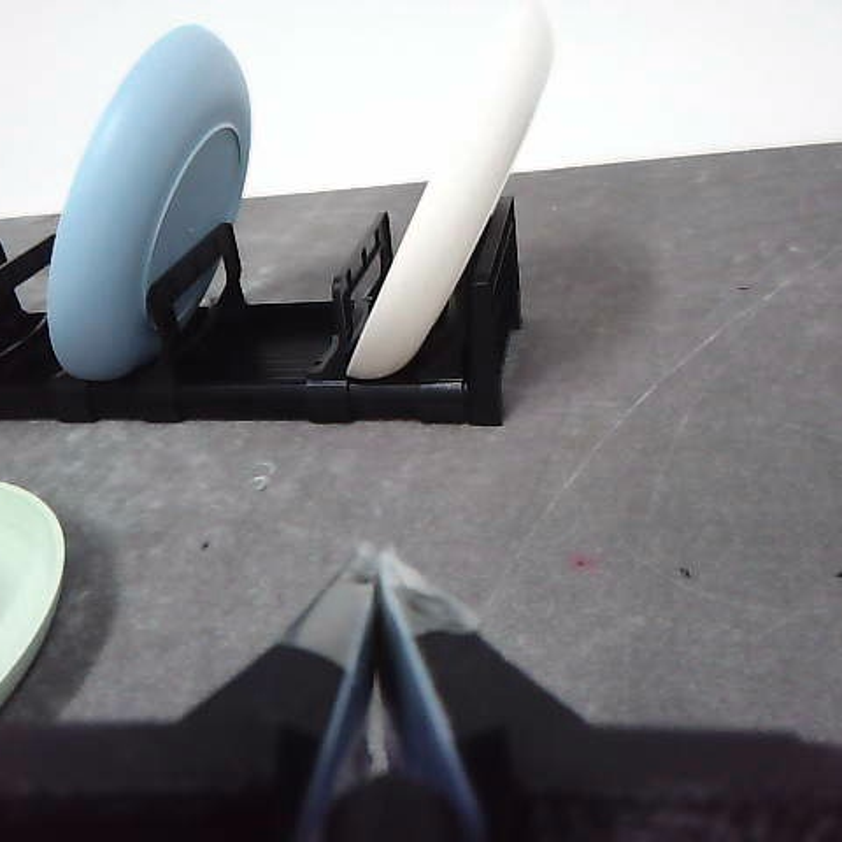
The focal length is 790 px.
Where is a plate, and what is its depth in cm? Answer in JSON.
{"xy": [164, 165], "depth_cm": 37.0}
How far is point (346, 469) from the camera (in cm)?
38.9
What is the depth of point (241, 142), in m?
0.475
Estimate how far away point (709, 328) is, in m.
0.449
